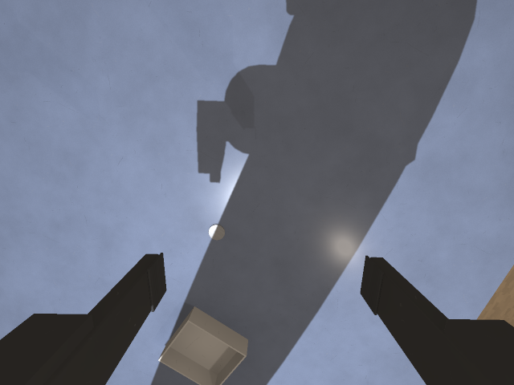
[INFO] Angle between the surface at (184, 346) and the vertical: 90 degrees
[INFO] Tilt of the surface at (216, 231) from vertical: 90 degrees
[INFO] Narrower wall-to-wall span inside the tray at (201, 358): 0.069 metres
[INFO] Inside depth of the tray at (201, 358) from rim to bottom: 0.020 metres
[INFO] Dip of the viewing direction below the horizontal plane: 77 degrees
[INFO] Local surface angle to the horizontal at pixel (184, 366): 90 degrees
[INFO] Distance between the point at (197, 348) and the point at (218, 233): 0.166 metres
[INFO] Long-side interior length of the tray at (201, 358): 0.078 metres
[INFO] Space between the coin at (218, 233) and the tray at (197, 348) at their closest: 0.096 metres
